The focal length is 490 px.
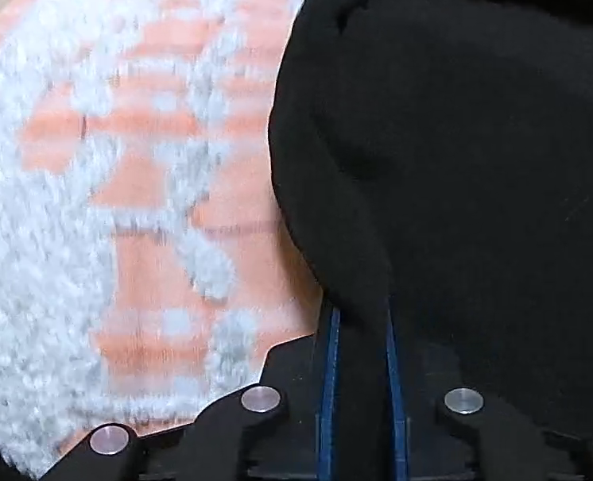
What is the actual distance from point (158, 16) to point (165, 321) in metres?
0.135

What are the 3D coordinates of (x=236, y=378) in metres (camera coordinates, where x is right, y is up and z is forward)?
(-0.018, -0.039, 0.136)

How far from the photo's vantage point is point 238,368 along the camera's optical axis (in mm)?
137

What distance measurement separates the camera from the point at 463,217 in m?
0.148

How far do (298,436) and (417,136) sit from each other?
0.114 metres

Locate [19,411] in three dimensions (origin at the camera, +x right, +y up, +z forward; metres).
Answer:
(-0.083, -0.052, 0.121)

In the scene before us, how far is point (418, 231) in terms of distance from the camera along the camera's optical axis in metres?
0.144

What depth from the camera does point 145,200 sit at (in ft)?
0.499

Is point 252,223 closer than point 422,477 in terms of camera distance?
No

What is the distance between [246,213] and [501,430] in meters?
0.108

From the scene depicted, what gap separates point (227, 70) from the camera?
0.178 meters

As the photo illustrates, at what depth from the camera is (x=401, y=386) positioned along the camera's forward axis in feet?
0.273

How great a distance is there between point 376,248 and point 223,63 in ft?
0.321

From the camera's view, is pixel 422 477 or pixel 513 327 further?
pixel 513 327

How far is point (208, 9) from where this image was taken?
19.9cm

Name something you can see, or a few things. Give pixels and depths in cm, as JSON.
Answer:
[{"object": "peach-and-white blanket", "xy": [63, 153], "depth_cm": 15.4}]

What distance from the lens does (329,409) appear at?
0.264ft

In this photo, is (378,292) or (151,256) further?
(151,256)
